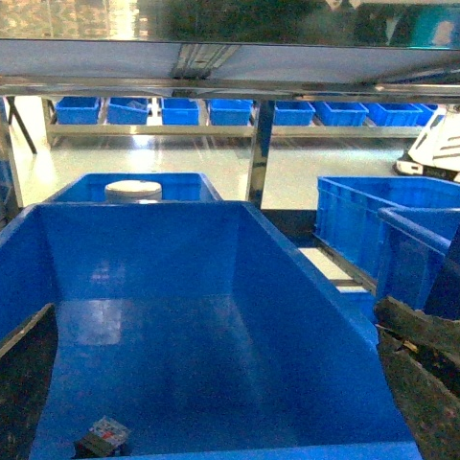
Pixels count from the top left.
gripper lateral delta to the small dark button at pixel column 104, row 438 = Left 7.7 centimeters
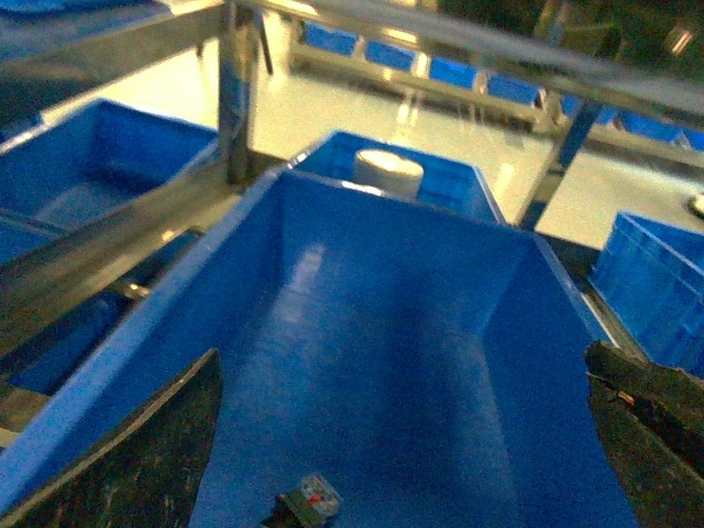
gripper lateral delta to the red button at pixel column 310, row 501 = Left 4.6 centimeters
